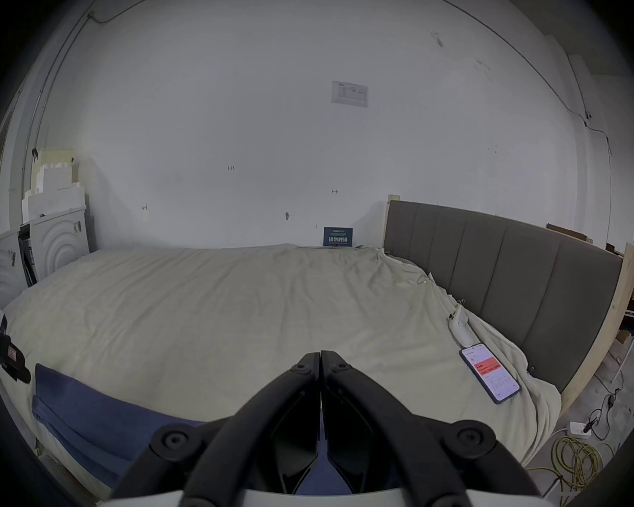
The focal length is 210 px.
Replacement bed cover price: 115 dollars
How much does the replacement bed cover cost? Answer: The replacement bed cover costs 115 dollars.
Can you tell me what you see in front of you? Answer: I see a bed with a pale cover and a padded headboard against a plain wall, with a few items lying on it and my black gripper in the foreground.
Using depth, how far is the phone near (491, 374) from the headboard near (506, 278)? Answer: 23.5 centimetres
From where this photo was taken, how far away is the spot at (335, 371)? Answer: 7.9 centimetres
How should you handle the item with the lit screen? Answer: Grip it gently by its edges.
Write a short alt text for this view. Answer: A robot gripper reaching toward a bed in a plain white room.
